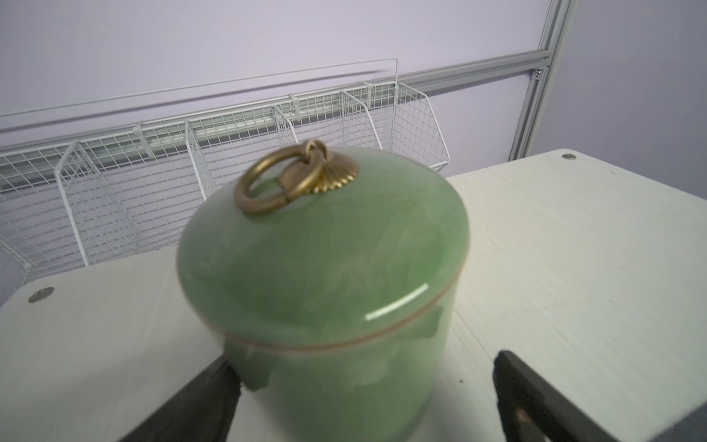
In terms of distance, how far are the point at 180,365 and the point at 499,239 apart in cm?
20.1

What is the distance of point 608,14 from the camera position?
495 millimetres

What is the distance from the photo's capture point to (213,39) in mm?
330

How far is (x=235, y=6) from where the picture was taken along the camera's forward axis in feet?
1.066

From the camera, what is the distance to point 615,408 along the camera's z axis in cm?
10.1

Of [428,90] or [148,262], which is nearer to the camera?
[148,262]

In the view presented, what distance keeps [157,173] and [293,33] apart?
0.864 ft

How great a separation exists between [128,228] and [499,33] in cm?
73.7

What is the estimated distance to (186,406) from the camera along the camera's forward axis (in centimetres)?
7.1

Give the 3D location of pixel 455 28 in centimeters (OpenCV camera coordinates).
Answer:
(19.1, -33.4, 47.3)

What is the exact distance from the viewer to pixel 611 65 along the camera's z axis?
0.510m

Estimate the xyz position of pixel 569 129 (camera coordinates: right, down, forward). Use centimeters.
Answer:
(52.6, -20.8, 61.0)

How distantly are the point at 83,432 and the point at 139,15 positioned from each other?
36.8cm

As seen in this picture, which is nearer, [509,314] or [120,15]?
[509,314]

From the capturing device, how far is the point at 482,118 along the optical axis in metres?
0.612

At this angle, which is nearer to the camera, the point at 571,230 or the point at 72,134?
the point at 571,230

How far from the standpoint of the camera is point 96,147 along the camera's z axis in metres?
0.317

